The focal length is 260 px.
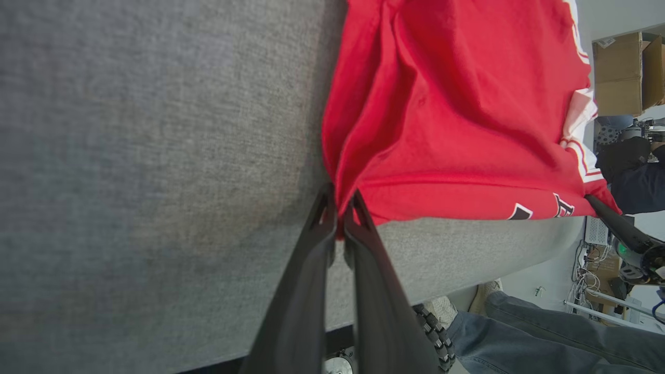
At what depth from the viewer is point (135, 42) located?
0.216 feet

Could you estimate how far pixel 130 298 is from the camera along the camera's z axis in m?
0.077

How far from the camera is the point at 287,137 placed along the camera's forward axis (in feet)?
0.310

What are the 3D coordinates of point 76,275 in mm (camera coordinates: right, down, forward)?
(-72, 27, 68)

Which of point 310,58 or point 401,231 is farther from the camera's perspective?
point 401,231

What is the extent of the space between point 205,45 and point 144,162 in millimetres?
39

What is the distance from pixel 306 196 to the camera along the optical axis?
0.105 m

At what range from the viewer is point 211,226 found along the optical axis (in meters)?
0.086

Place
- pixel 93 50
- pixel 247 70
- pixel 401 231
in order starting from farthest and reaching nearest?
pixel 401 231 > pixel 247 70 > pixel 93 50

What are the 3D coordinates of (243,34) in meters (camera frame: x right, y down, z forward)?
(-0.028, -0.046, 0.080)

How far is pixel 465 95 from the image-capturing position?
5.78 inches

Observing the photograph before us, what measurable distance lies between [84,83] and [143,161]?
2.4 centimetres

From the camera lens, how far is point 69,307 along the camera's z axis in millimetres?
69

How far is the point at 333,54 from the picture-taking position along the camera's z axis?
0.338ft

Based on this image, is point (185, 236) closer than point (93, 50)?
No

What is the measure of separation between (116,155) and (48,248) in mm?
31

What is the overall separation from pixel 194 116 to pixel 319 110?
0.155 ft

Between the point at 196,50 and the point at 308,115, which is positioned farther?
the point at 308,115

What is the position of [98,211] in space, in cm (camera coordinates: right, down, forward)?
(-6.5, 0.9, 6.9)

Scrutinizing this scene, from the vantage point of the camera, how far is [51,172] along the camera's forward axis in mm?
61

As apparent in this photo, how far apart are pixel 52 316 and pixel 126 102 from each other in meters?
0.064

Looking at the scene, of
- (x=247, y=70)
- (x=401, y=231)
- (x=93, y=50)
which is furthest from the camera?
(x=401, y=231)

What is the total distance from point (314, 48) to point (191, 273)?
0.303 feet
